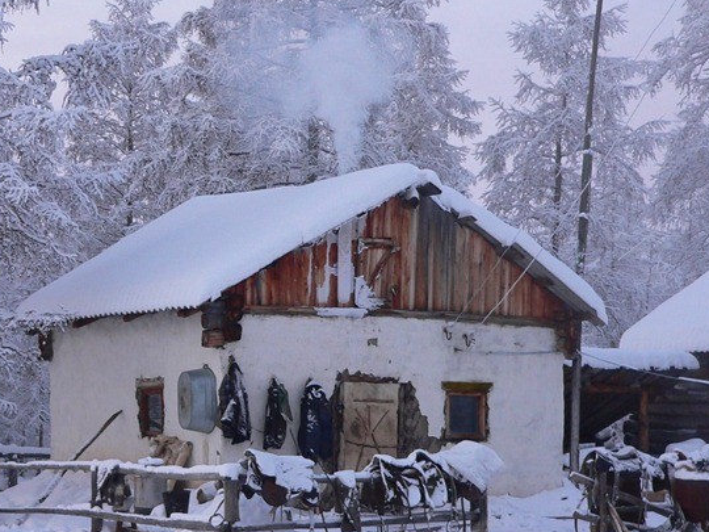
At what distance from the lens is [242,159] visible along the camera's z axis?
1110 inches

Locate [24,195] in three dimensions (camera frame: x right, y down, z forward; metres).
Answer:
(-4.40, -0.95, 15.10)

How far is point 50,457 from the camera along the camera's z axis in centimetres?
2148

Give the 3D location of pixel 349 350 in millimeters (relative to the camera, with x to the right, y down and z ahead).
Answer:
(-70, 1273, 17240)

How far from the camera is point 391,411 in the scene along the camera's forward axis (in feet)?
57.6

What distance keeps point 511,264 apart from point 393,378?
321 centimetres

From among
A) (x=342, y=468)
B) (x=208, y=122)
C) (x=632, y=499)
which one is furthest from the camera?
(x=208, y=122)

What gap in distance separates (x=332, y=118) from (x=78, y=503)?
13.1 m

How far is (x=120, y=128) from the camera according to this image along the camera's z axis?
32.3 meters

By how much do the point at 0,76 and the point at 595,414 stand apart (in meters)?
14.3

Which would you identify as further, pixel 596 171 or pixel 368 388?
pixel 596 171

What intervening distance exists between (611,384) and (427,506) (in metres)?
10.2

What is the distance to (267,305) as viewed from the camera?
1643cm

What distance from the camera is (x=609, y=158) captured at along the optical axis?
3105cm

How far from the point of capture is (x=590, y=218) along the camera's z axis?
30.0 meters

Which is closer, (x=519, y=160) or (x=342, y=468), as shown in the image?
(x=342, y=468)

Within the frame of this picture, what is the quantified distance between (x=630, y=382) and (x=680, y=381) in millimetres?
1061

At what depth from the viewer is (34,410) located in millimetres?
30243

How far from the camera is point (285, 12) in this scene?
89.3ft

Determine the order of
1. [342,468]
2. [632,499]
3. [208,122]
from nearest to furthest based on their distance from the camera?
[632,499], [342,468], [208,122]

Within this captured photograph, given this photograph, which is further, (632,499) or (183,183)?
(183,183)

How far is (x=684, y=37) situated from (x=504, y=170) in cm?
668

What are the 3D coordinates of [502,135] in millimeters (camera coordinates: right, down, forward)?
(4097, -3605, 31924)
